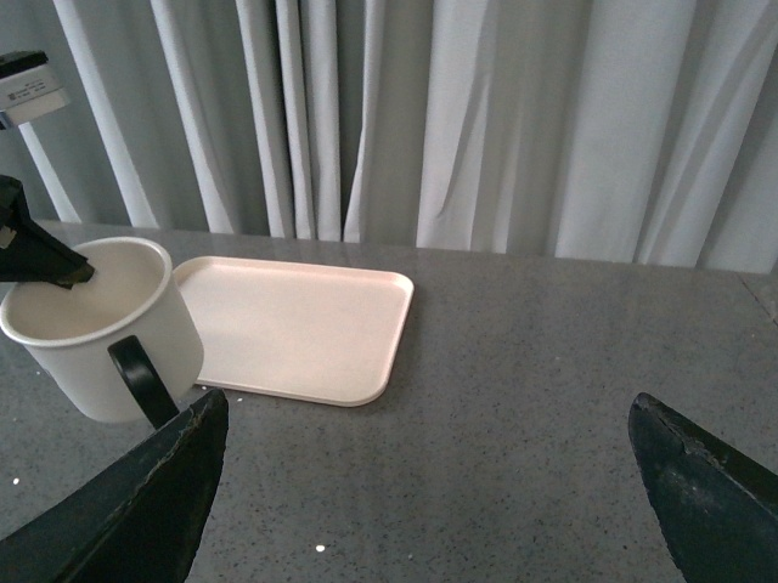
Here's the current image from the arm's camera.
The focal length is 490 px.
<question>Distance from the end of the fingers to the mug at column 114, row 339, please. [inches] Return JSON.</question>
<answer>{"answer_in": 9.3}</answer>
